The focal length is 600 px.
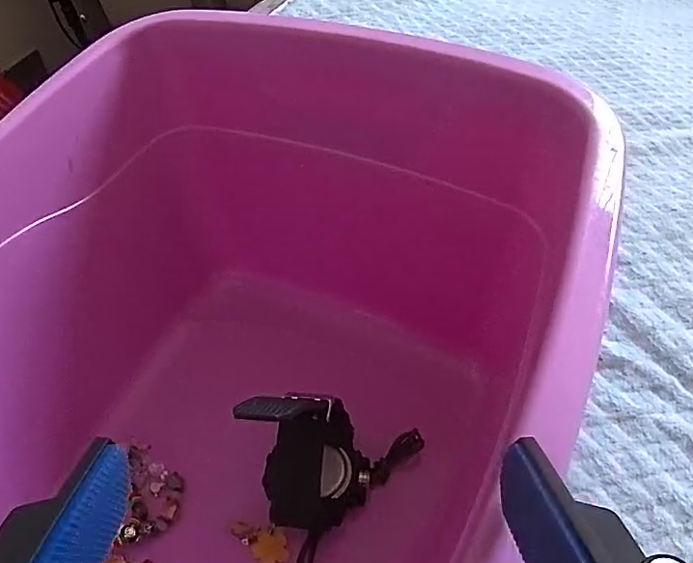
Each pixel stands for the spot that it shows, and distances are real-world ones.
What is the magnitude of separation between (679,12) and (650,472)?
1.971 feet

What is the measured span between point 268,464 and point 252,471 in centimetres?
2.3

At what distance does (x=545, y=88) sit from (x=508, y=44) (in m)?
0.39

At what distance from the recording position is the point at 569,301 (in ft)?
0.50

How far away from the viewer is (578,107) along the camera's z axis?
0.20 metres

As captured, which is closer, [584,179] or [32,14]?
[584,179]

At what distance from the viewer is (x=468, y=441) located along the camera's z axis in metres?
0.31

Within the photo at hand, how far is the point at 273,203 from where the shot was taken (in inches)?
13.18

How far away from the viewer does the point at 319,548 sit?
0.945ft

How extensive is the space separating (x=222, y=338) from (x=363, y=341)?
9.0 cm

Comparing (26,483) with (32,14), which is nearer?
(26,483)

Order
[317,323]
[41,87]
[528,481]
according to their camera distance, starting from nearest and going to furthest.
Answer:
[528,481] < [41,87] < [317,323]

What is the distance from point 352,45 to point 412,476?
0.22 metres

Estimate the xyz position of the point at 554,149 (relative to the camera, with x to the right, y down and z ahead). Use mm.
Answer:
(83, -53, 224)

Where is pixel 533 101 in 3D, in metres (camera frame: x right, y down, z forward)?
(0.075, -0.072, 0.223)

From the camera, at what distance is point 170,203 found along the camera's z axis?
0.34 meters

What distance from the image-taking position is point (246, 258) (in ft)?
1.26

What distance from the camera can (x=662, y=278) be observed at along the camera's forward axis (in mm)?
373

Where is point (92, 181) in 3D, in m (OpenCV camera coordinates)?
(-0.131, -0.053, 0.286)

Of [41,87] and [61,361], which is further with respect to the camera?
[61,361]

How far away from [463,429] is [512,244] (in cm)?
11.1

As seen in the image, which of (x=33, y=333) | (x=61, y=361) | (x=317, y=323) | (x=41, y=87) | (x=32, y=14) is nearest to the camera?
(x=41, y=87)

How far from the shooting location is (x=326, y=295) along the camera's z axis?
0.37 metres
